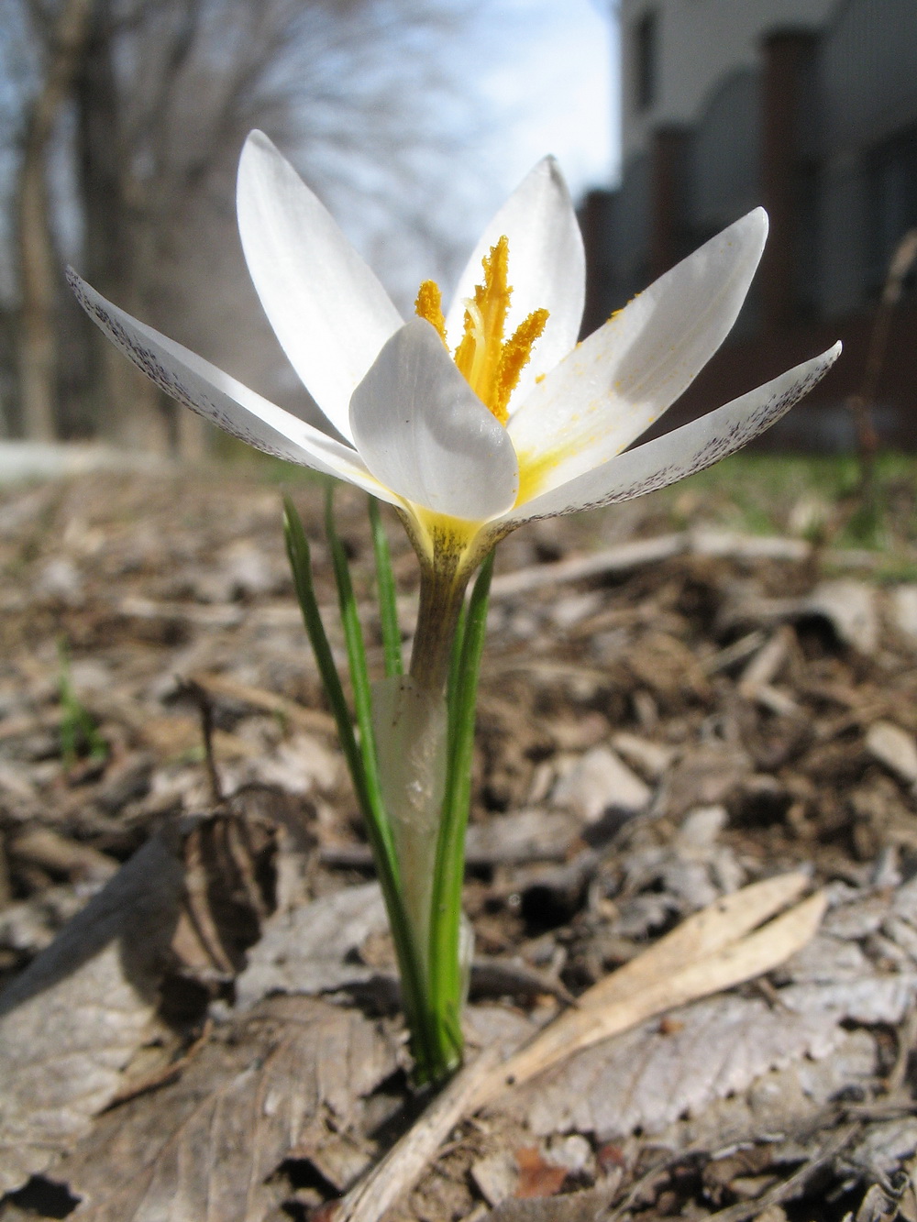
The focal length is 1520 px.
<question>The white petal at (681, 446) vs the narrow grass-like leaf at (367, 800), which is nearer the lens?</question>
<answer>The white petal sits closer.</answer>
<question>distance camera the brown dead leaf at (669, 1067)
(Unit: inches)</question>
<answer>About 6.6 inches.</answer>
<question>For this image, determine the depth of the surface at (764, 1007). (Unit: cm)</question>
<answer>Roughly 17.6 centimeters from the viewpoint.</answer>
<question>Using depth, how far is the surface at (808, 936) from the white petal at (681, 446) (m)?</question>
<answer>My estimate is 0.080 meters.</answer>
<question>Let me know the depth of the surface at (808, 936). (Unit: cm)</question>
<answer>About 18.5 centimeters.</answer>
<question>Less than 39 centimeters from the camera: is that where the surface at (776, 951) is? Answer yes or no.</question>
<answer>yes</answer>
